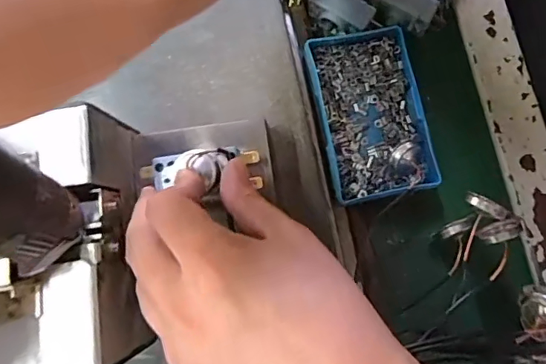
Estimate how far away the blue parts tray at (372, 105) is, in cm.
33.1
